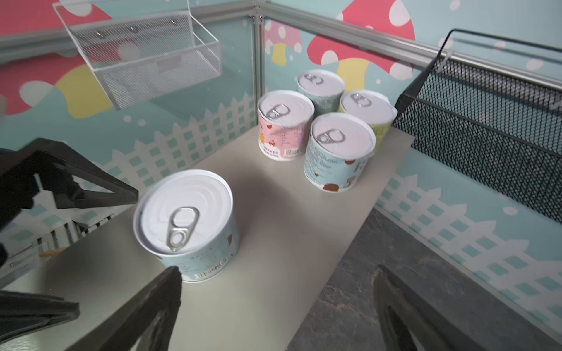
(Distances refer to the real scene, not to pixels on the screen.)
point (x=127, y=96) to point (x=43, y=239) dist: 19.5 inches.
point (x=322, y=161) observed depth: 8.8 inches.
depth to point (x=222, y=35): 24.2 inches.
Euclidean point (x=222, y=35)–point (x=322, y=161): 23.2 inches.
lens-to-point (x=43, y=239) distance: 21.4 inches.
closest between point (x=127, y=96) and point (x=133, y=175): Point (x=127, y=96).
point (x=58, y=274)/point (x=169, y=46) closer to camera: Point (x=58, y=274).
